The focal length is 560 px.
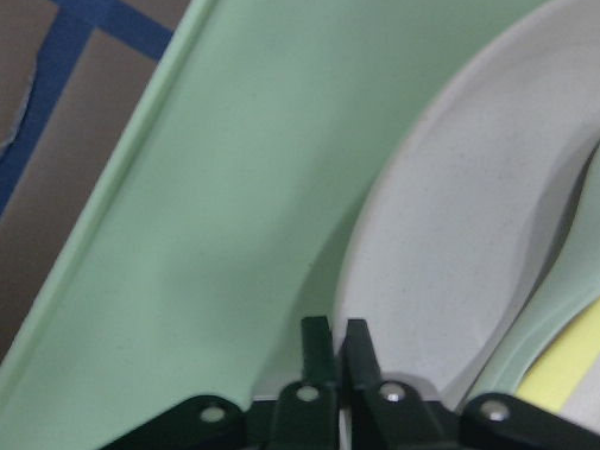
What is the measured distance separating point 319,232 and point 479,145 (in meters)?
0.057

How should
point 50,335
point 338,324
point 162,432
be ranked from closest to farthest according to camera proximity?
1. point 162,432
2. point 338,324
3. point 50,335

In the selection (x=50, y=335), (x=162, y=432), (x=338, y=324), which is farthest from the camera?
(x=50, y=335)

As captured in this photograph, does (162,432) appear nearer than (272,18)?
Yes

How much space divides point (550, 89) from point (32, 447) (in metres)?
0.194

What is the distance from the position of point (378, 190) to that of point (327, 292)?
5.3 cm

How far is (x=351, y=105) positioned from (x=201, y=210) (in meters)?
0.058

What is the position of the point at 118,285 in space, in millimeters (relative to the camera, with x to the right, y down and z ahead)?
(-56, 19, 172)

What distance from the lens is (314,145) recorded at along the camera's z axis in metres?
0.178

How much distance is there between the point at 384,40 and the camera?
0.578ft

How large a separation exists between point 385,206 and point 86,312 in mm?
97

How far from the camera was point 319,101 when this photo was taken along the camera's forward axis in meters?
0.175

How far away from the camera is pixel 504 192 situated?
0.578 feet

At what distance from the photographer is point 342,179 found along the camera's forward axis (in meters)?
0.183

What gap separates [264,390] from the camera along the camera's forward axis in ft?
0.634

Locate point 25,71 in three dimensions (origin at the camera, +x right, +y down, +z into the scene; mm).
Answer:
(-76, -42, 153)

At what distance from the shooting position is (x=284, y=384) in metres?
0.121

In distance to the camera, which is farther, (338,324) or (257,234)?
(257,234)

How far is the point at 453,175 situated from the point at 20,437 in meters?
0.157

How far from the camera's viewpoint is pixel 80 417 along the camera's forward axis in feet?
0.584

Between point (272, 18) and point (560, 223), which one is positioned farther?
point (560, 223)

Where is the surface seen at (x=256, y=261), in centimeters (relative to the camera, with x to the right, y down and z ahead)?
(-1.4, 1.2, 18.2)

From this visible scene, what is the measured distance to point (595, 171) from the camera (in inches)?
7.14
